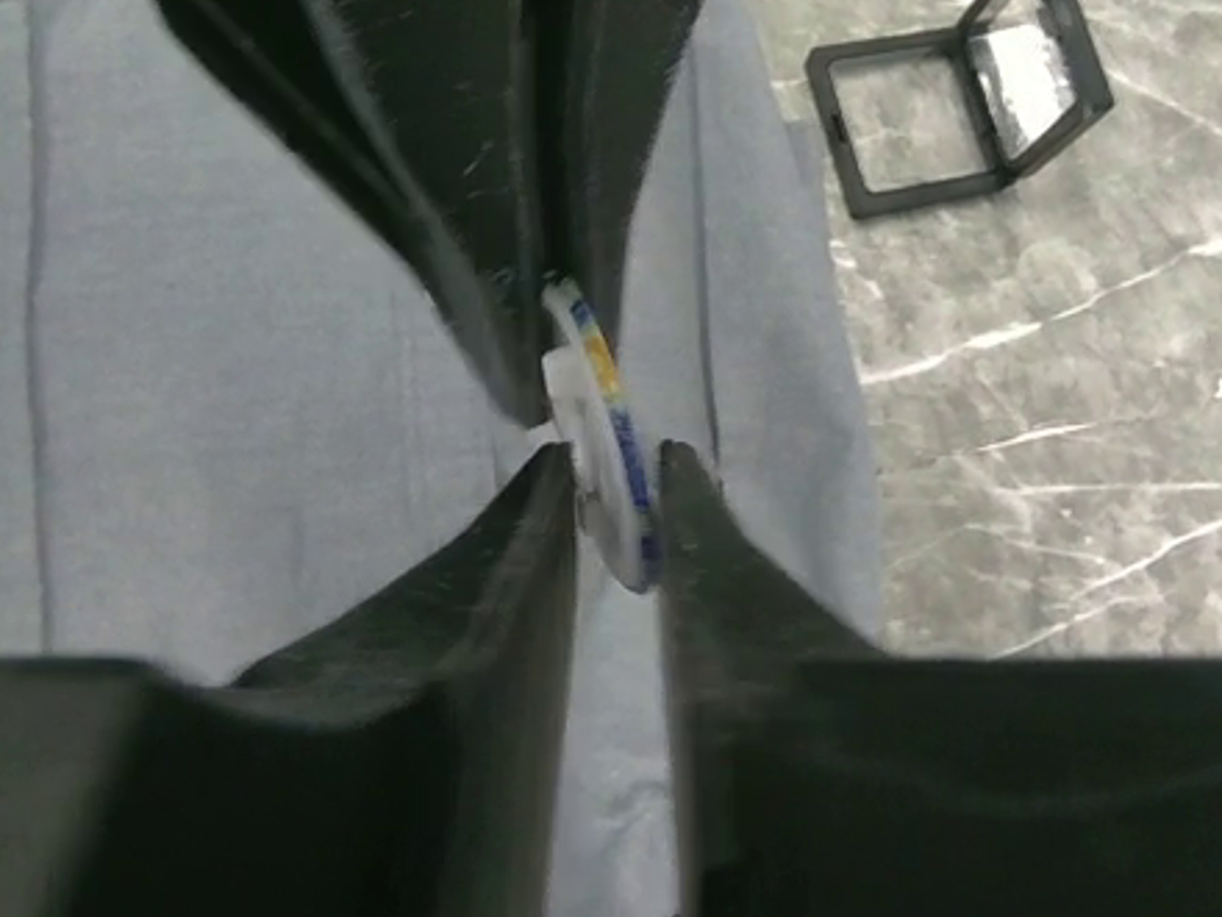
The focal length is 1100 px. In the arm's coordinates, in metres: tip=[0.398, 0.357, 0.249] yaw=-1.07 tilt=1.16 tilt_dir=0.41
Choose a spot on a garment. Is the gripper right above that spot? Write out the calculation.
Garment: at (95, 390)
Going straight down, the gripper lands at: (612, 465)
Offset right in the picture ≈ -0.134 m
Offset up in the picture ≈ 0.054 m
Picture right, in the arm's axes = (cos(yaw), sin(yaw)) = (cos(-1.07), sin(-1.07)) = (0.480, -0.877)
Picture up, in the arm's axes = (-sin(yaw), cos(yaw)) = (0.877, 0.480)
Move = offset right × picture right + offset up × picture up = -0.134 × (0.480, -0.877) + 0.054 × (0.877, 0.480) = (-0.017, 0.143) m
New position = tip + move = (0.398, 0.357) + (-0.017, 0.143) = (0.381, 0.500) m
Length of the move = √((-0.017)² + 0.143²) = 0.144 m
Lined up (within 0.02 m)? 0.144 ≥ 0.02, so no
